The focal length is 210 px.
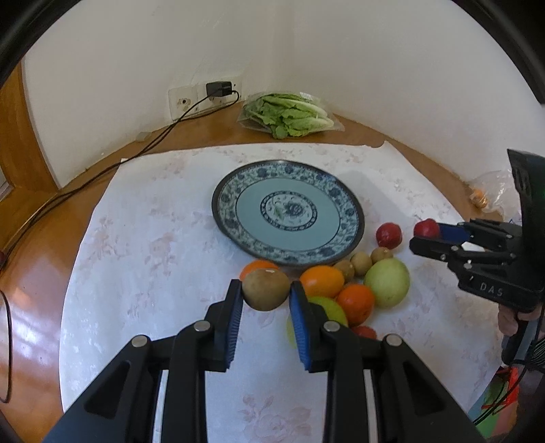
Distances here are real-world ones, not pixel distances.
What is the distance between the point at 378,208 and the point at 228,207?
207 mm

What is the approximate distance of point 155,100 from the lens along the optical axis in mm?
378

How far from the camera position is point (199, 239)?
0.209 meters

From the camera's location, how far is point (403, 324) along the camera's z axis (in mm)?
157

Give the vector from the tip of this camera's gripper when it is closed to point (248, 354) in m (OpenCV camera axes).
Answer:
(-0.012, 0.058, 0.010)

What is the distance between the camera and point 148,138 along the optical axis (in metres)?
0.398

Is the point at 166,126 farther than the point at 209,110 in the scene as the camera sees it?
No

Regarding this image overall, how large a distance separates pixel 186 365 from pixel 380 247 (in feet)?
0.670

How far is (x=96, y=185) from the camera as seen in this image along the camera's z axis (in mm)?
277

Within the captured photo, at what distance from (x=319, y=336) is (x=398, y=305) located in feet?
0.506

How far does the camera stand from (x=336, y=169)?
31.8 centimetres

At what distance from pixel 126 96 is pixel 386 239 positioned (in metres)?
0.550

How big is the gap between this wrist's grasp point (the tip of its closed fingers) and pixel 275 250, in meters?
0.073

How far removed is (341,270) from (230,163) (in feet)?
0.774

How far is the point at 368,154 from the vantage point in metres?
0.378

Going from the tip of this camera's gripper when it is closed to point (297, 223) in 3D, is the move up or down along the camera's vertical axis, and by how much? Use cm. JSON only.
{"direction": "up", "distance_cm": 4.6}

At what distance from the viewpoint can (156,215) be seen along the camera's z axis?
229 mm

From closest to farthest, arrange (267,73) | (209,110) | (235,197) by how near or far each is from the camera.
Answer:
(235,197) < (209,110) < (267,73)

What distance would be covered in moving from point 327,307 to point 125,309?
172mm

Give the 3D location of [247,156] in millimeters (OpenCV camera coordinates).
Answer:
(-28, -128, 333)

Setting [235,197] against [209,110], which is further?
[209,110]

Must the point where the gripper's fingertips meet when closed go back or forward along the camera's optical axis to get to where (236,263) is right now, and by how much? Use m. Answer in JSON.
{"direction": "forward", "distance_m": 0.064}

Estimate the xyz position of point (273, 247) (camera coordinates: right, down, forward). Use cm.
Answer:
(0.9, 1.4, 20.3)

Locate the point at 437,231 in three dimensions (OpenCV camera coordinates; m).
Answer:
(0.165, -0.001, 0.148)

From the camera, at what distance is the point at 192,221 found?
225 mm

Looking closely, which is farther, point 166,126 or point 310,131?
point 166,126

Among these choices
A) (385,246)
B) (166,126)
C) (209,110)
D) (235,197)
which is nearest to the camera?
(385,246)
